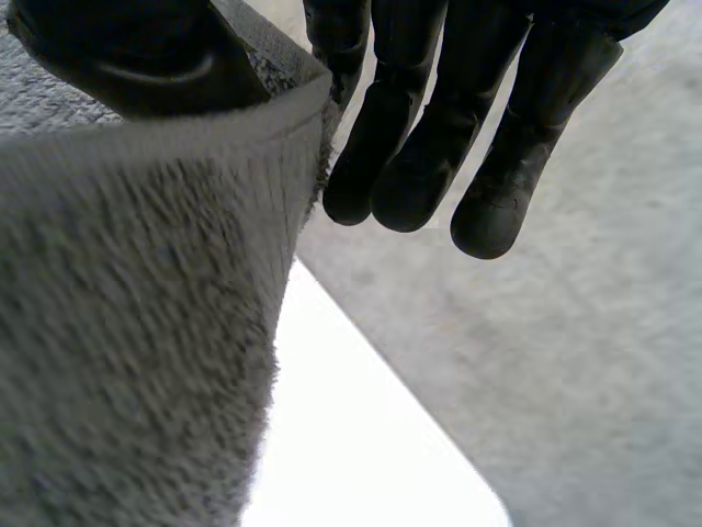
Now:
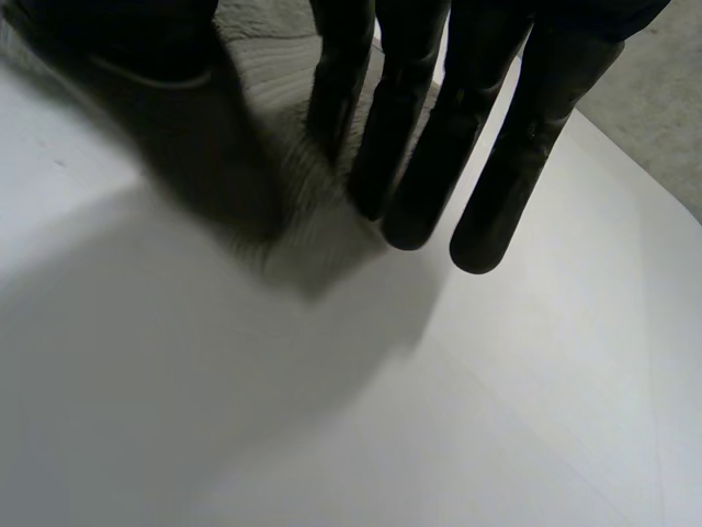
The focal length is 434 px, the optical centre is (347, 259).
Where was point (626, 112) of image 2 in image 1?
[457, 417]
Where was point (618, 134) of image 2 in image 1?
[451, 431]
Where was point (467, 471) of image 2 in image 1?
out of view
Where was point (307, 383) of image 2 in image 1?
out of view
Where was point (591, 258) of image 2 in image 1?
out of view
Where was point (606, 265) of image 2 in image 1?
out of view
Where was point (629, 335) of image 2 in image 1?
out of view
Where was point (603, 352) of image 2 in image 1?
out of view
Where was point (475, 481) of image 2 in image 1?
out of view
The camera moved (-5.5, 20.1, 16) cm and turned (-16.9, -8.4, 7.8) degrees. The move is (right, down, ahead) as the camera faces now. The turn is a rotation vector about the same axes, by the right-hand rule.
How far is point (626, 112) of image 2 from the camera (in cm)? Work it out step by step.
Match in image 1: (457, 417)
Lens distortion: small
Without the rotation = (457, 417) rotated by (16.9, 8.4, -7.8) degrees = (532, 267)
Shift in y = 267 - 112 = 155 px
Pixels from centre = 267 - 259 = 8 px
Depth = (focal length * move down - pixels from centre * move ahead) / shift = (434 * 20.1 - 8 * 16) / 155 = (8723.4 - 128) / 155 = 8595.4 / 155 = 55.5 cm
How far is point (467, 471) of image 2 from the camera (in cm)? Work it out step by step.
Match in image 1: out of view, so can't triangulate
Depth ≈ 13.1 cm
